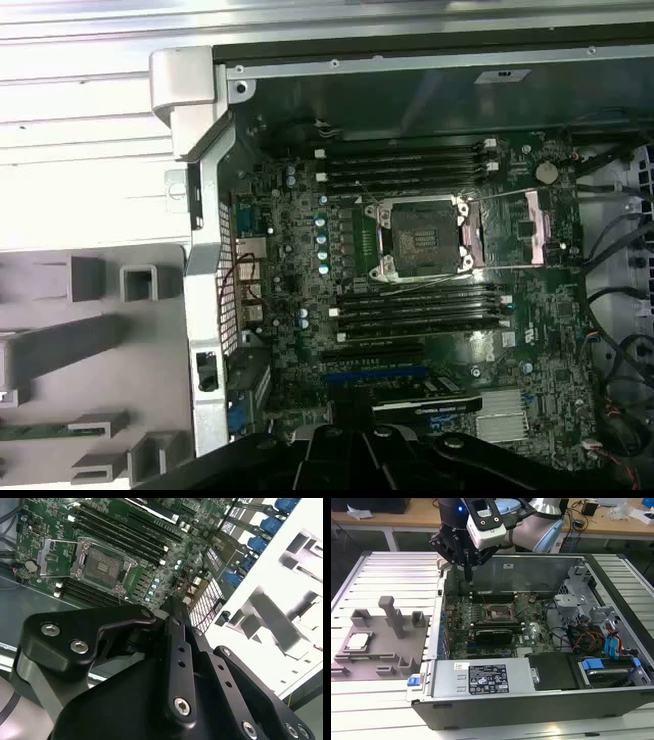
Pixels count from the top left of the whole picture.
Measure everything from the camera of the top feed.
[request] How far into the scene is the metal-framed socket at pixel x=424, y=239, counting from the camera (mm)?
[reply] 358 millimeters.
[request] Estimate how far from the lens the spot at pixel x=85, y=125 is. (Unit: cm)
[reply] 37.5 centimeters.
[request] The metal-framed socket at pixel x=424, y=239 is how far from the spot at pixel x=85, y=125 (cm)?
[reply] 33.1 centimeters.
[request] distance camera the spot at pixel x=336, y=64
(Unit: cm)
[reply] 21.2 centimeters.
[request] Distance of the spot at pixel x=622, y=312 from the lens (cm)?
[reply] 37.6 centimeters.
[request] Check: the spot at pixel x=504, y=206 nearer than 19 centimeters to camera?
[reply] Nope.
